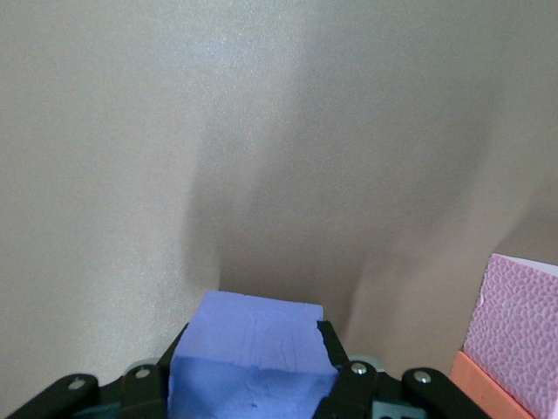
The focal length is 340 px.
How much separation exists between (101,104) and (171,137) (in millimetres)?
38

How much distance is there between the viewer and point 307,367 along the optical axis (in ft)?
0.394

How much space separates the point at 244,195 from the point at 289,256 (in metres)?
0.041

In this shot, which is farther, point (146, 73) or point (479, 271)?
point (479, 271)

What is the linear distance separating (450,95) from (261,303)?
0.144 metres

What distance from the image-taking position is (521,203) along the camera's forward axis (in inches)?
7.30

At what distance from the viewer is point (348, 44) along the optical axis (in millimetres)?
170

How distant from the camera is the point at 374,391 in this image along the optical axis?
10.2 centimetres

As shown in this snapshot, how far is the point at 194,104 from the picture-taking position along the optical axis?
0.557ft

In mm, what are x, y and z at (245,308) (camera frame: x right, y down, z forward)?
(-16, 45, 156)

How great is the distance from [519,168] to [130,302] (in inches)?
8.81

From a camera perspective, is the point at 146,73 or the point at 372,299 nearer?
the point at 146,73

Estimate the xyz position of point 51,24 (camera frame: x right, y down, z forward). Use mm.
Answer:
(-111, -90, 162)

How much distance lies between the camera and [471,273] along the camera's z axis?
189 millimetres

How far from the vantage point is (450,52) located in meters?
0.173

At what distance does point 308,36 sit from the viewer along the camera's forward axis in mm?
169

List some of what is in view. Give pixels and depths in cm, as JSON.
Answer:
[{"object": "pink block", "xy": [520, 315], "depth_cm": 16.1}, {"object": "purple block", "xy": [253, 358], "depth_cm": 12.2}]
